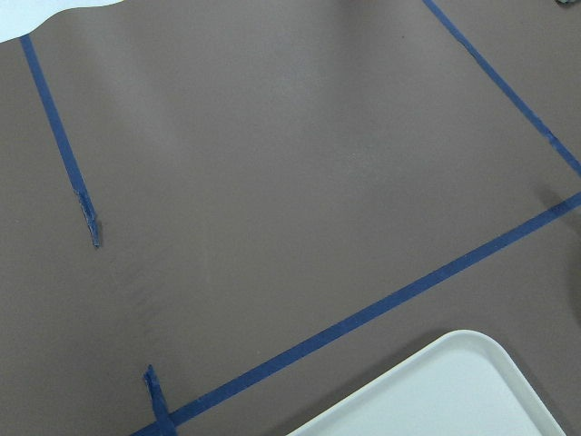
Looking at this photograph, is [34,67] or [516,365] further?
[34,67]

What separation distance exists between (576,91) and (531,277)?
20.9 cm

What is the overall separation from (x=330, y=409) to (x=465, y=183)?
0.730ft

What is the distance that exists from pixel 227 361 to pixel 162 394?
51mm

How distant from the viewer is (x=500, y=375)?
31.3cm

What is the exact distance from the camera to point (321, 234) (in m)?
0.354

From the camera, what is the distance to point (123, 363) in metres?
0.312

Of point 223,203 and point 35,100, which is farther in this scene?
point 35,100

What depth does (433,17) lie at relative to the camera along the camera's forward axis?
1.484ft

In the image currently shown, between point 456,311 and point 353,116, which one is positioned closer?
point 456,311

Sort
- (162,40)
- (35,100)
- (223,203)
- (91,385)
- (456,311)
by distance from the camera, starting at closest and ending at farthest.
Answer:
1. (91,385)
2. (456,311)
3. (223,203)
4. (35,100)
5. (162,40)

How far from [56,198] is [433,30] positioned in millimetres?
404

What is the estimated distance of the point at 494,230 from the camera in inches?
14.13

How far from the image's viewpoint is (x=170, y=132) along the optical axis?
1.278 feet

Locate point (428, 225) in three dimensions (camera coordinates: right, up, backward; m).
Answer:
(0.116, -0.004, -0.359)

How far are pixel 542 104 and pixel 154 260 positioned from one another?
0.391 m

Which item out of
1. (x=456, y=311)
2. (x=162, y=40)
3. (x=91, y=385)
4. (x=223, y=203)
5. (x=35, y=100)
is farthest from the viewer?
(x=162, y=40)

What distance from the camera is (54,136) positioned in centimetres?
38.5

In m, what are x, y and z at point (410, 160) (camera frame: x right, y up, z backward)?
(0.109, 0.055, -0.383)

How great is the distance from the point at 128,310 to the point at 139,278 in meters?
0.026

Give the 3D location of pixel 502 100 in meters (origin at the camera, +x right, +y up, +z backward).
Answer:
(0.206, 0.117, -0.411)

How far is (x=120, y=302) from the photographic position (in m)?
0.329

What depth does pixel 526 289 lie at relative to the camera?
0.339m
